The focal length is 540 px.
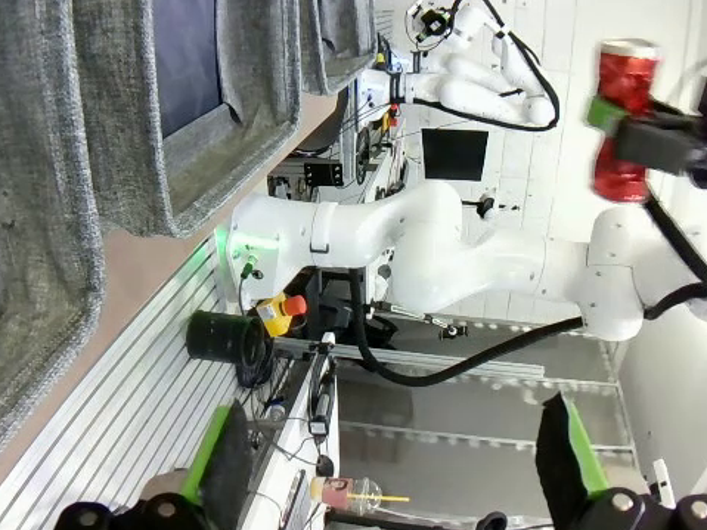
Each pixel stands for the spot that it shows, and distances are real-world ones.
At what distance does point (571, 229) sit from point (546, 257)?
2948 mm

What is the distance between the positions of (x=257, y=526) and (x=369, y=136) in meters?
1.602

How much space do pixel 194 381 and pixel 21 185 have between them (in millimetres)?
640

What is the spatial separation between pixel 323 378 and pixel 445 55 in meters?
1.474

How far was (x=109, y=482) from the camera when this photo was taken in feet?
1.957

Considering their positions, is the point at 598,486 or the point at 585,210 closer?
the point at 598,486

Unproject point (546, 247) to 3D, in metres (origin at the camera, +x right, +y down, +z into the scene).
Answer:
(0.315, -0.030, 0.833)

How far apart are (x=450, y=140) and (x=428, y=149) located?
153 millimetres

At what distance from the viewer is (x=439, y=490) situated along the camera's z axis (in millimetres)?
2786

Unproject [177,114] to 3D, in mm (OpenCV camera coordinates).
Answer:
(-156, -134, 444)

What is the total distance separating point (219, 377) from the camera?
93.1 cm

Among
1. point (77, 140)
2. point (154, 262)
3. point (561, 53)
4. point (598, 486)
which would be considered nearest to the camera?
point (598, 486)

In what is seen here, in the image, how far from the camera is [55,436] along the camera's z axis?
0.500 m

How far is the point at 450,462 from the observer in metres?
2.959

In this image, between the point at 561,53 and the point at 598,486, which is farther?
the point at 561,53

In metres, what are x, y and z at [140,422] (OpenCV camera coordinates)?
(-0.294, 0.216, 0.674)

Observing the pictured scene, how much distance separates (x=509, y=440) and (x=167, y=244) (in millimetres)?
3024

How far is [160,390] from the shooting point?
0.723 metres

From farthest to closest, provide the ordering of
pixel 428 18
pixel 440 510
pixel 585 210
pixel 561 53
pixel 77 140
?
pixel 585 210 > pixel 561 53 > pixel 440 510 > pixel 428 18 > pixel 77 140

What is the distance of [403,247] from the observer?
0.845 metres

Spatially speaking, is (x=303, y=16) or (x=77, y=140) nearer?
(x=77, y=140)

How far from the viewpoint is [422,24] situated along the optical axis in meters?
1.656

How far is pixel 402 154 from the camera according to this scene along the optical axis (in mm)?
2712
